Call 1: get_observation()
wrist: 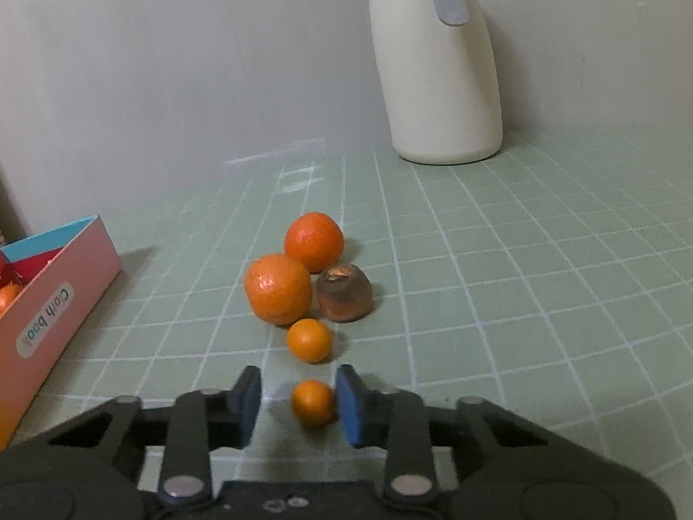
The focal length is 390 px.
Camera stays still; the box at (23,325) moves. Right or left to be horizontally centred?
Right.

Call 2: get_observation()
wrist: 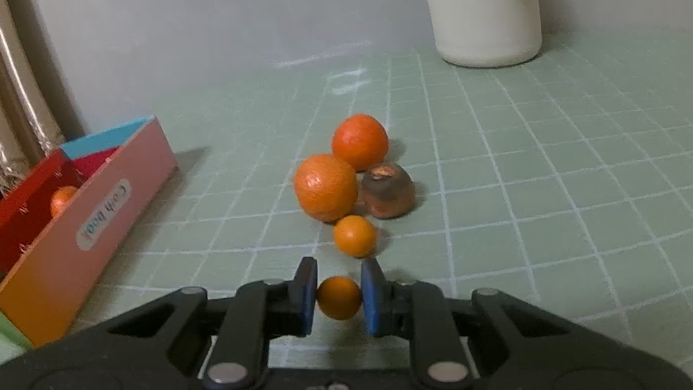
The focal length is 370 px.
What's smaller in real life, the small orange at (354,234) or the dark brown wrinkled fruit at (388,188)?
The small orange.

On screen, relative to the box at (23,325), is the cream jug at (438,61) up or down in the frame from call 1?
Up.

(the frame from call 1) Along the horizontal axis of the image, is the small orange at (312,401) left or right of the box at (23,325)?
Right.

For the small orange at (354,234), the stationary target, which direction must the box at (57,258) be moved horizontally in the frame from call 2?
Right.

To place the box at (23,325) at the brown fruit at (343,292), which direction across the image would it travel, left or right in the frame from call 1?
Right.

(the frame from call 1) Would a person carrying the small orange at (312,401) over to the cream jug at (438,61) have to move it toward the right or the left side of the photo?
Right.

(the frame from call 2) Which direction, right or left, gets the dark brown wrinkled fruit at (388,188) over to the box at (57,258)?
Left.

